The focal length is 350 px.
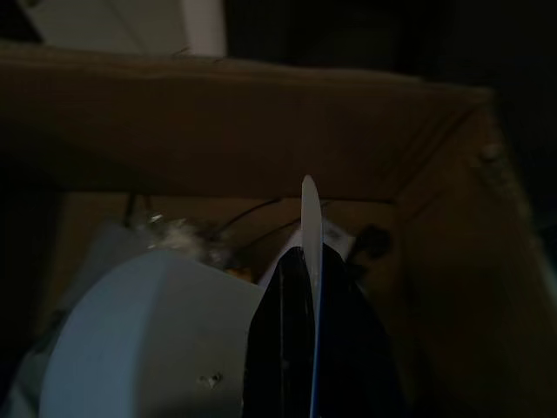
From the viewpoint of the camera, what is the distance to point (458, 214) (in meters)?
0.262

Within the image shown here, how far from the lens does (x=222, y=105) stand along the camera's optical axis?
0.779 ft

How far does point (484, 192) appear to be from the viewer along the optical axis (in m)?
0.233

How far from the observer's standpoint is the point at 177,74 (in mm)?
217

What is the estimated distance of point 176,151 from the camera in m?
0.281

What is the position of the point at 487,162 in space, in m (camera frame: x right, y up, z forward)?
(0.133, 0.027, 0.227)

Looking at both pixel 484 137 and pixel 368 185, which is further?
pixel 368 185

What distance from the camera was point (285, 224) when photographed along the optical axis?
1.143ft

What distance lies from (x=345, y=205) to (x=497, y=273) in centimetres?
16.0

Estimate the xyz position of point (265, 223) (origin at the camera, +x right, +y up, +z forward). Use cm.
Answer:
(-1.3, -1.8, 34.8)

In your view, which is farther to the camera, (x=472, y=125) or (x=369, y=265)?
(x=369, y=265)

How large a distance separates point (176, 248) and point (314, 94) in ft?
0.558

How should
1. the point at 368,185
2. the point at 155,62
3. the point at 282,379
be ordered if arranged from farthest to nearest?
the point at 368,185 → the point at 155,62 → the point at 282,379

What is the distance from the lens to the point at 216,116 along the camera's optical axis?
246 mm

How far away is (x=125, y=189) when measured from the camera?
0.339m

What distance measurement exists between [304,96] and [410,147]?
104 mm

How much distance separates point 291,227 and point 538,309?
0.203m
